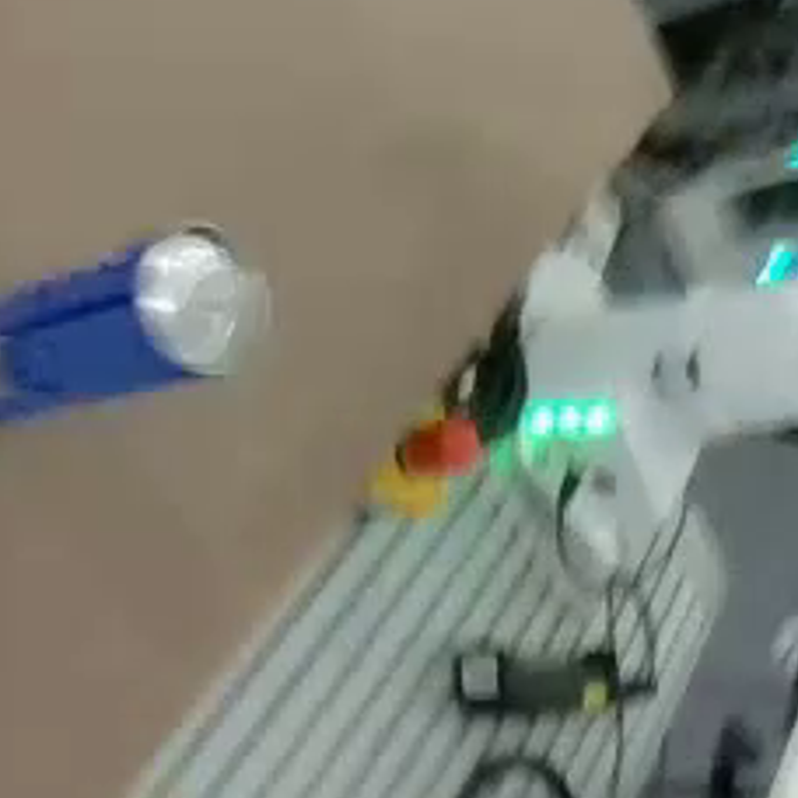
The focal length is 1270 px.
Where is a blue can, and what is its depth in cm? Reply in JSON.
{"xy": [110, 320], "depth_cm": 41.2}
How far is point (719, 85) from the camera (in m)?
2.562
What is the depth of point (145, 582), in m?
0.544
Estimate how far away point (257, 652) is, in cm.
78.3
